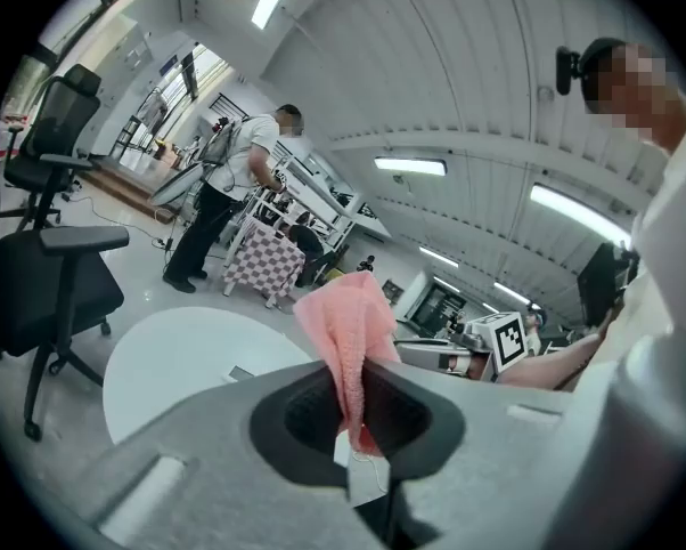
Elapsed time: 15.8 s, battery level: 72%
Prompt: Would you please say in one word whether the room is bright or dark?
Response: Bright

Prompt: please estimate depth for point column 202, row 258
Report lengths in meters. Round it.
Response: 1.4

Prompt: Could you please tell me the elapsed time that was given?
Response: The elapsed time given was 15.8 s.

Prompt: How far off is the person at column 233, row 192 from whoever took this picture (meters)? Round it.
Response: 1.1

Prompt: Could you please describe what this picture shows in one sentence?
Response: A gripper holds a pink cloth in a bright workshop-like room with people, office chairs, a round white table and equipment around it.

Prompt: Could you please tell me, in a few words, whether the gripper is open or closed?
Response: Closed on a pink cloth

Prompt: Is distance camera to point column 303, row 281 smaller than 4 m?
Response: Yep.

